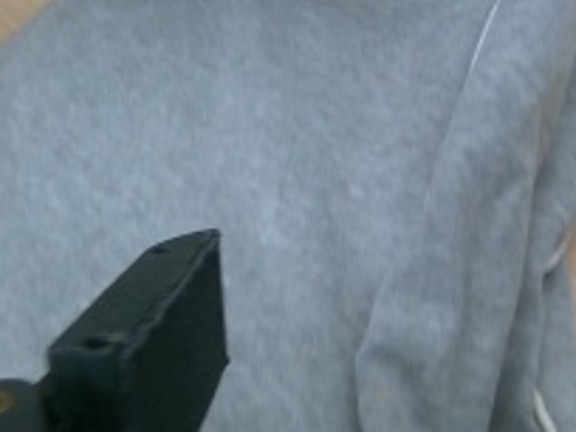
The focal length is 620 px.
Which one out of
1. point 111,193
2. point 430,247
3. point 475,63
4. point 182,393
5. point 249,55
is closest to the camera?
point 182,393

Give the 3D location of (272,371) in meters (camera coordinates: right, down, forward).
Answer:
(-0.003, 0.036, 0.144)

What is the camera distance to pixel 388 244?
0.526 ft

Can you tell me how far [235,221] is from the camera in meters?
0.17

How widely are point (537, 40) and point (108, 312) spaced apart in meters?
0.13

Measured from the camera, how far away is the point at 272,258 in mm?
163

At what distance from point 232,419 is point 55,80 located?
0.450ft

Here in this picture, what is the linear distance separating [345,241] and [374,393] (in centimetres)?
4.7

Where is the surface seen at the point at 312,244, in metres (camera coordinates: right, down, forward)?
(0.007, 0.008, 0.164)

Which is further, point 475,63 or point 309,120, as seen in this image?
point 309,120

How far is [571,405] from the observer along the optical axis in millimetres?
137

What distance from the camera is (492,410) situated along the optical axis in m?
0.14

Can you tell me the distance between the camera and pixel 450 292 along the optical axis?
0.441 feet

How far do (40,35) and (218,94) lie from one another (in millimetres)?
75

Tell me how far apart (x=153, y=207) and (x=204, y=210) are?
1.5 centimetres

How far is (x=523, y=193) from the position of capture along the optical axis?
149mm

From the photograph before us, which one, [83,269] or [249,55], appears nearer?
[83,269]

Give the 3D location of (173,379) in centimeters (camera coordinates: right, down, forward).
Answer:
(-1.4, 2.0, 7.8)

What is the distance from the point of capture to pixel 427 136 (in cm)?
17.6

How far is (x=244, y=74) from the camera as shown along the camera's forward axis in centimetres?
20.5

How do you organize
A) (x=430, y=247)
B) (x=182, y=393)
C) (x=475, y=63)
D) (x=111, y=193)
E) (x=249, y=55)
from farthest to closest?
(x=249, y=55), (x=111, y=193), (x=475, y=63), (x=430, y=247), (x=182, y=393)

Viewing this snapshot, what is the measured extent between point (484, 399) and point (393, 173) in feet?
0.23

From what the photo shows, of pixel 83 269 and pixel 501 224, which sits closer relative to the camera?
pixel 501 224
